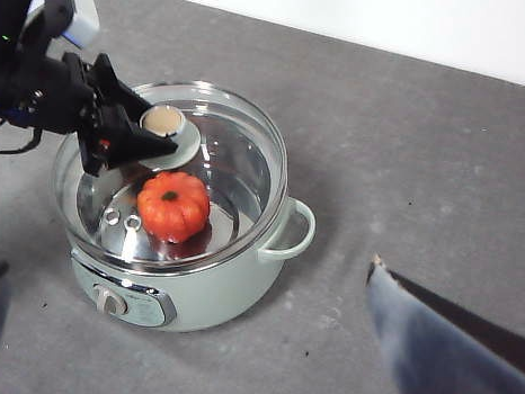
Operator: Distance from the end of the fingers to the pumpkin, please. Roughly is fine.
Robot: About 16 in
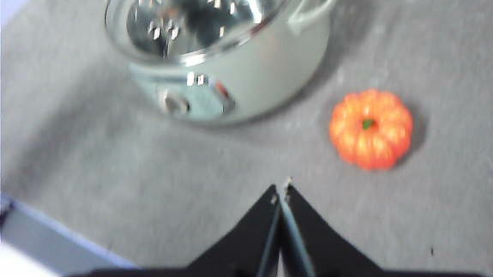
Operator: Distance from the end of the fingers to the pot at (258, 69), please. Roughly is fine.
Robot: About 11 in
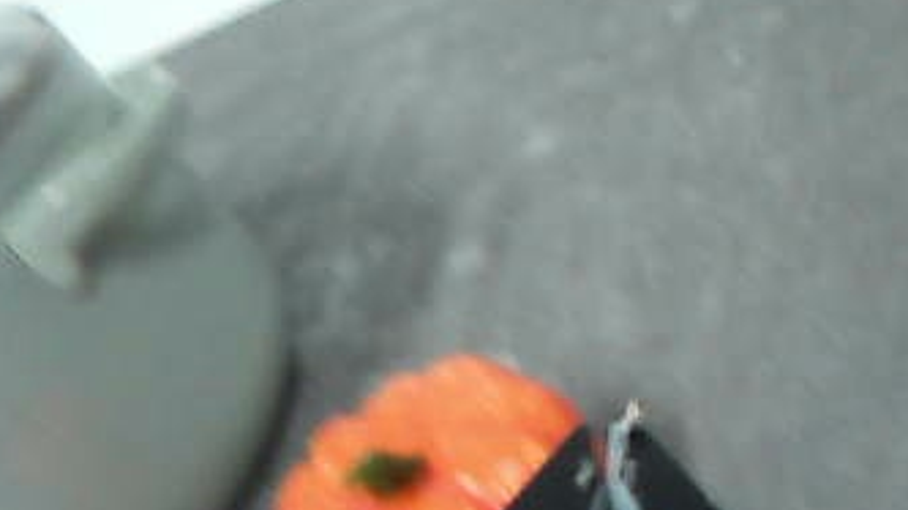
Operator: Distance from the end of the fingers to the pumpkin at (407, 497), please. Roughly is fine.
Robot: About 6 in
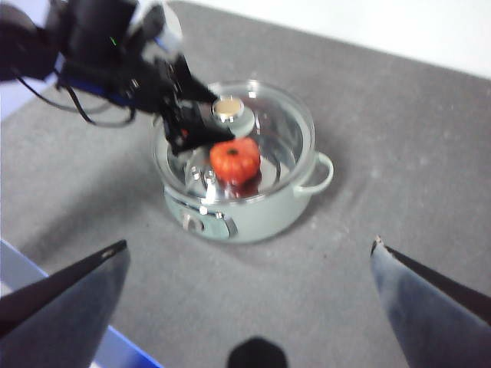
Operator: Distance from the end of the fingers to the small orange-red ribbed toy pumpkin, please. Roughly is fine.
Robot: About 16 in
